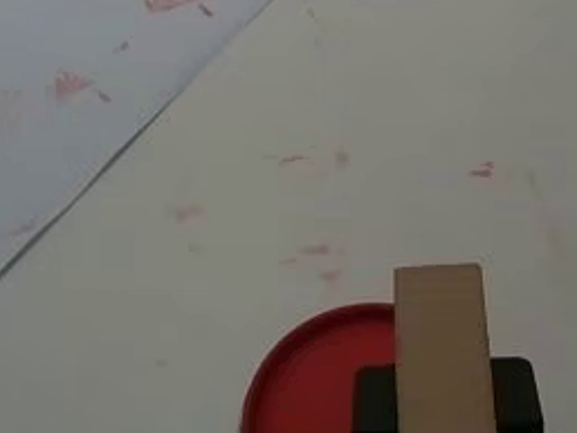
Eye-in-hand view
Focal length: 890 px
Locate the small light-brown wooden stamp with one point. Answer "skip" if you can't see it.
443,398
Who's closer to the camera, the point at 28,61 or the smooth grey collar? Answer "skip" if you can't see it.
skip
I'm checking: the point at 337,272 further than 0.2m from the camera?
yes
